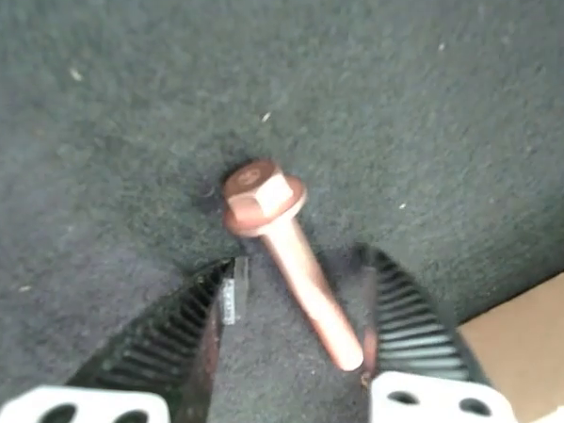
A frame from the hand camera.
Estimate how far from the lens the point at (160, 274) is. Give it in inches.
roughly 4.9 inches
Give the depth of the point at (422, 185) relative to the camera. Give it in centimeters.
roughly 13.7 centimeters
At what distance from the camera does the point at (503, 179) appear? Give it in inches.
roughly 5.7 inches
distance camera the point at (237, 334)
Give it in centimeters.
roughly 14.3 centimeters
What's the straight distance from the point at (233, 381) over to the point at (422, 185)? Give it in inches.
roughly 3.6 inches
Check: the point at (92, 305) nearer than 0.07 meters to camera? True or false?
false
